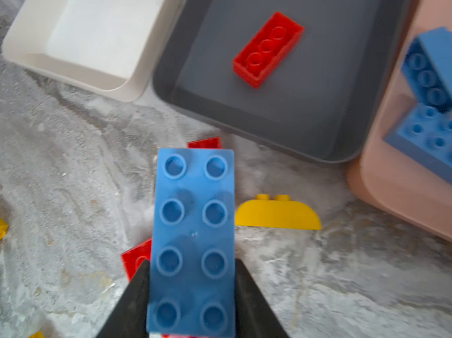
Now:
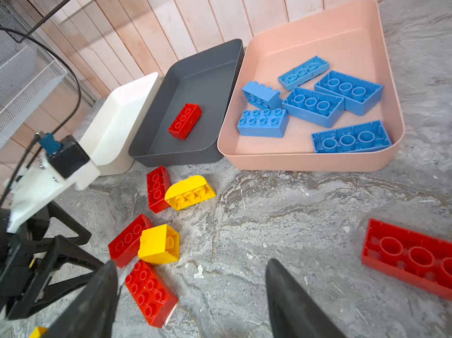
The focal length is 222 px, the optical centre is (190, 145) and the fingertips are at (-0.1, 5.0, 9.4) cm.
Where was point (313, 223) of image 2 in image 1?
out of view
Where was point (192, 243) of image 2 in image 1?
[261, 288]
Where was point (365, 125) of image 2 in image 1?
out of view
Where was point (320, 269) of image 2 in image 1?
out of view
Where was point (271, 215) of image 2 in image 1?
[400, 300]
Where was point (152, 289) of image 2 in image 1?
out of view
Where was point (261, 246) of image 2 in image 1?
out of view
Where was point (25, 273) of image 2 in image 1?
out of view
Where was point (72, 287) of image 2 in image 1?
out of view
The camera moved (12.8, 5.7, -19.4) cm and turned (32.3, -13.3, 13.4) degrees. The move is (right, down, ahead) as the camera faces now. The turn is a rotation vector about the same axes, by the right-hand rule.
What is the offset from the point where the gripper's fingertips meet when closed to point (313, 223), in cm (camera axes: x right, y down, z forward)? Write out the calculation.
In image 1: out of view, so can't triangulate
Depth ~ 22.2 cm
Right of the camera ~ 12.4 cm
Down from the camera ~ 7.4 cm
From the fingertips = (right, down, depth) - fingertips = (12.4, 7.4, 22.2) - (-0.1, 5.0, 9.4) = (12.5, 2.4, 12.8) cm
Would the fingertips close on that exact spot? no
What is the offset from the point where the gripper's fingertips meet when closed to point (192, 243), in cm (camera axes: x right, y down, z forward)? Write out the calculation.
In image 1: (261, 288)
Lens distortion: small
With the camera's turn undone = (261, 288) rotated by (-32.3, 13.3, -13.4) degrees = (553, 644)
Disparity in y = 644 - 243 = 401 px
Pixels from centre = 644 - 145 = 499 px
Depth = (focal length * move down - pixels from centre * move ahead) / disparity = (222 * 5.7 - 499 * (-19.4)) / 401 = (1265.4 - (-9680.6)) / 401 = 10946 / 401 = 27.3 cm
Right of the camera ~ 0.2 cm
Down from the camera ~ 11.4 cm
From the fingertips = (right, down, depth) - fingertips = (0.2, 11.4, 27.3) - (-0.1, 5.0, 9.4) = (0.3, 6.4, 17.9) cm
Would the fingertips close on that exact spot? no
